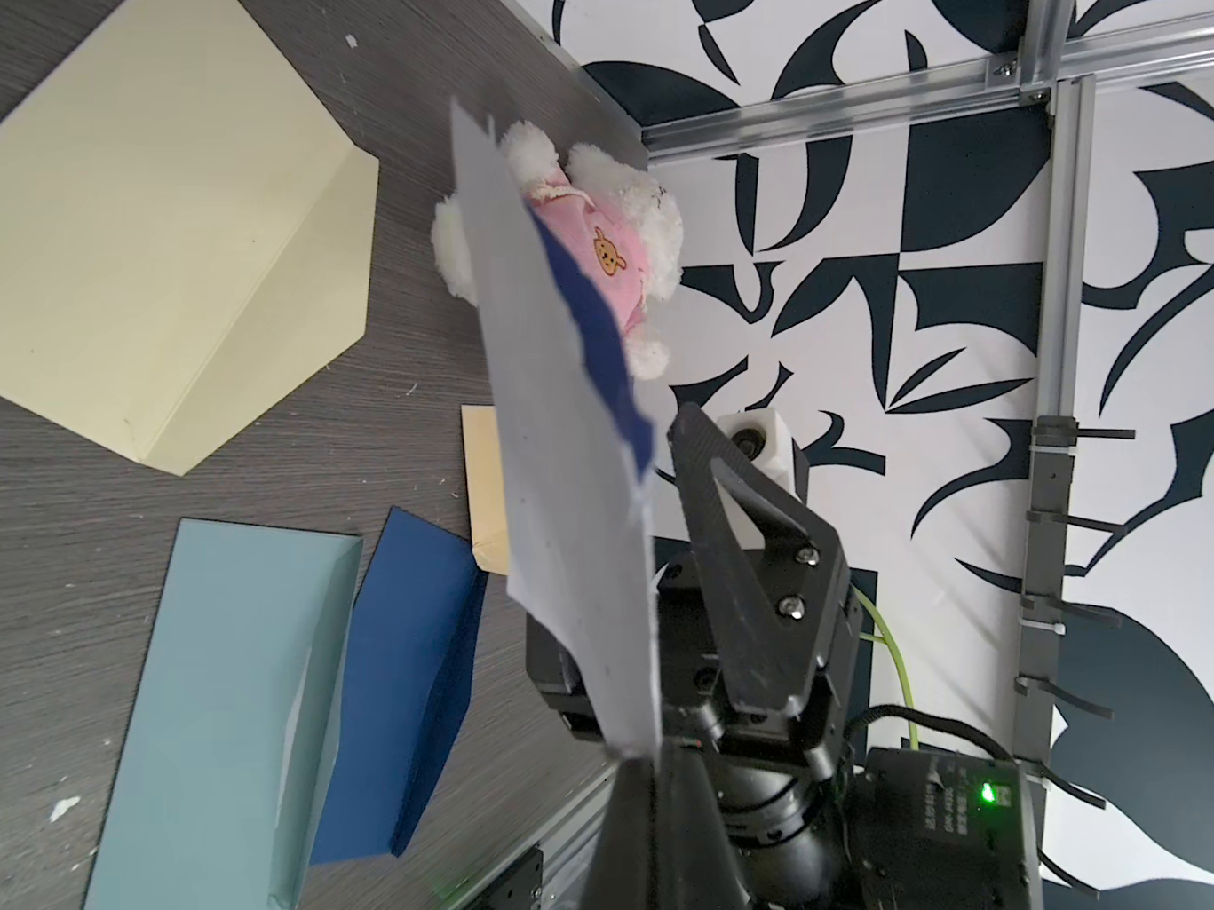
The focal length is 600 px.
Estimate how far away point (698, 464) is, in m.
0.16
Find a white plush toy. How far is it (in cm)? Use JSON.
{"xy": [607, 208], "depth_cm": 53.9}
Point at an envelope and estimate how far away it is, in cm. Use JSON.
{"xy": [298, 715], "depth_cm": 37.3}
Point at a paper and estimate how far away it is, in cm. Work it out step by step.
Pixel: (127, 271)
Endpoints: (8, 399), (314, 97)
Size in the image = √((314 - 8)² + (399 - 97)²) = 430 px
Actual size ≈ 22.2 cm
Distance = focal length × actual size / size in the image = 600 × 22.2 / 430 = 31.0 cm
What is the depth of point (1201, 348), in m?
0.54
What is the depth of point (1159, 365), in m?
0.56
